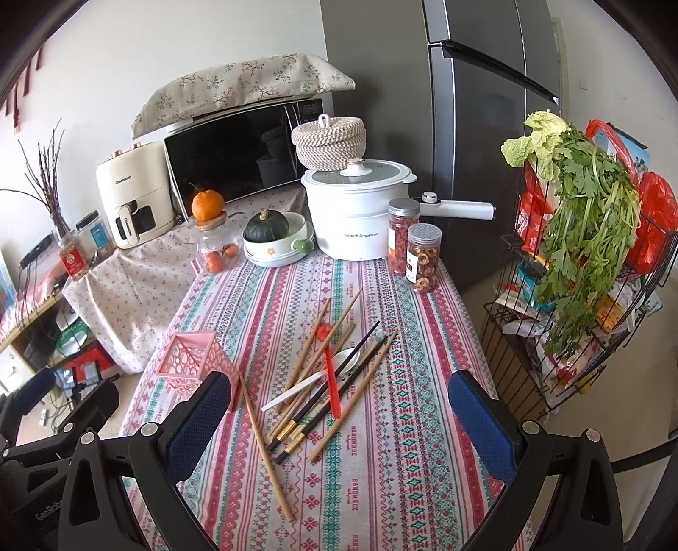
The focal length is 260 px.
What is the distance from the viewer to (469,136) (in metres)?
0.503

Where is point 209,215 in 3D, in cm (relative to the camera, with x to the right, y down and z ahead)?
(-30.1, -19.1, 52.6)

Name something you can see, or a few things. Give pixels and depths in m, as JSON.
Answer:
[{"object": "white spoon", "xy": [299, 386], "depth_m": 0.335}]

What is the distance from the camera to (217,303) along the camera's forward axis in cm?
50.6

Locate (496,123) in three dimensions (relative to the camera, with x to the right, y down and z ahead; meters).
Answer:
(0.441, -0.493, 0.517)

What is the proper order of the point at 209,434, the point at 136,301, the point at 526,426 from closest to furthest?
the point at 526,426 → the point at 209,434 → the point at 136,301

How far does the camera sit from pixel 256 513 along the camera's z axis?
0.213 m

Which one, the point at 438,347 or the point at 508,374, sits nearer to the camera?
the point at 438,347

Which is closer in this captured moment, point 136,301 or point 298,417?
point 298,417

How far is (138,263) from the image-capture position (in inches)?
24.27

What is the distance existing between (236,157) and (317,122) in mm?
234

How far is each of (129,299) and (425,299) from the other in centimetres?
85.3

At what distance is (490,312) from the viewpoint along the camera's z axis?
0.546 meters

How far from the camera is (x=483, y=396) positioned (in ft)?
0.265

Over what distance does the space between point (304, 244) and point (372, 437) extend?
0.378 m

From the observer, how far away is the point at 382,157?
753mm

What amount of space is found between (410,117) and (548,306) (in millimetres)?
574

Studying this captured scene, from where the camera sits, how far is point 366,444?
28.0 centimetres
